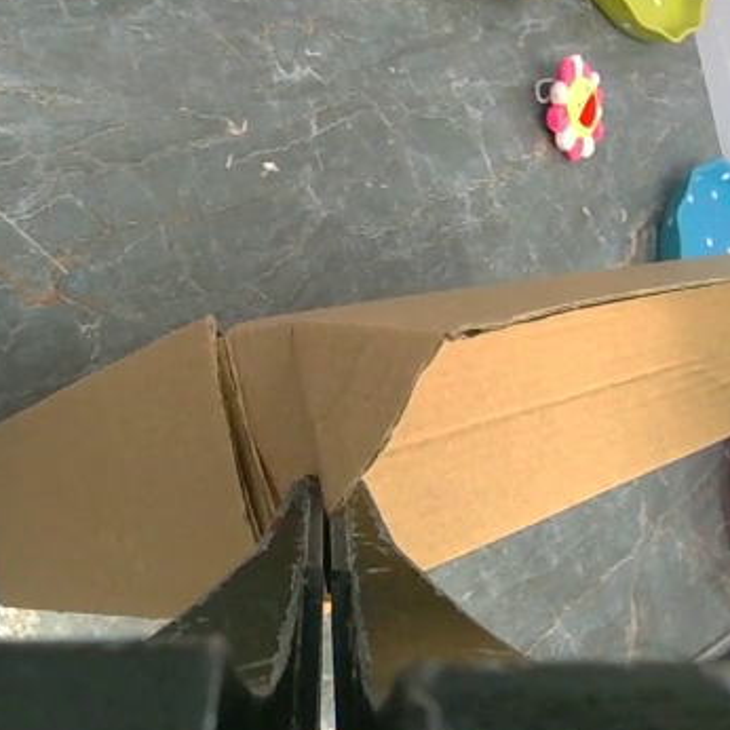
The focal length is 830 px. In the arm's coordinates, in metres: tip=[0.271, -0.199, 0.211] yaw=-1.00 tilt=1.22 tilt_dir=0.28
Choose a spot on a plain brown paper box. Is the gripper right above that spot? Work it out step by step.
Plain brown paper box: pixel (488, 406)
Where the gripper would land: (213, 513)
Offset right in the picture ≈ 0.059 m
Offset up in the picture ≈ 0.027 m
Picture right, in the arm's axes = (cos(yaw), sin(yaw)) = (cos(-1.00), sin(-1.00)) = (0.540, -0.841)
Picture up, in the arm's axes = (-sin(yaw), cos(yaw)) = (0.841, 0.540)
Move = offset right * picture right + offset up * picture up = 0.059 * (0.540, -0.841) + 0.027 * (0.841, 0.540) = (0.055, -0.035) m
Target = tip + move = (0.271, -0.199) + (0.055, -0.035) = (0.326, -0.234) m
Distance to move = sqrt(0.055^2 + (-0.035)^2) = 0.065 m
Lined up (within 0.02 m)? 0.065 >= 0.02, so no
